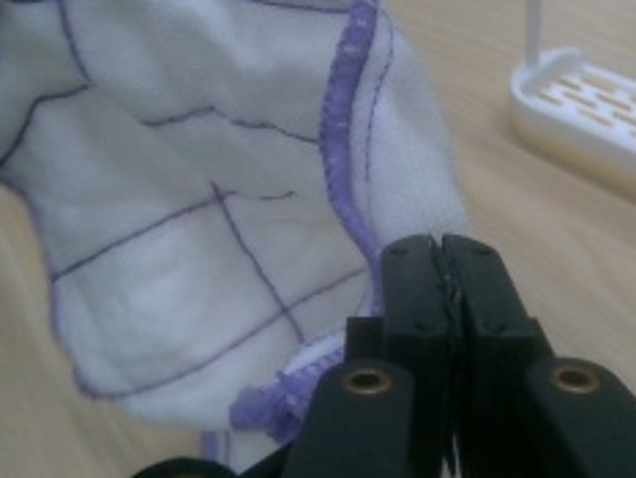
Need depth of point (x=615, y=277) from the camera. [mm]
249 mm.
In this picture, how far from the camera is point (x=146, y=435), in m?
0.247 m.
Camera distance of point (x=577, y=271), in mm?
255 mm.
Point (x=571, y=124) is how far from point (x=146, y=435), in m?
0.243 m.
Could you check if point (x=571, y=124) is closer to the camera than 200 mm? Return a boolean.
False
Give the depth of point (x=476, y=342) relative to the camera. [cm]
7.7 cm.
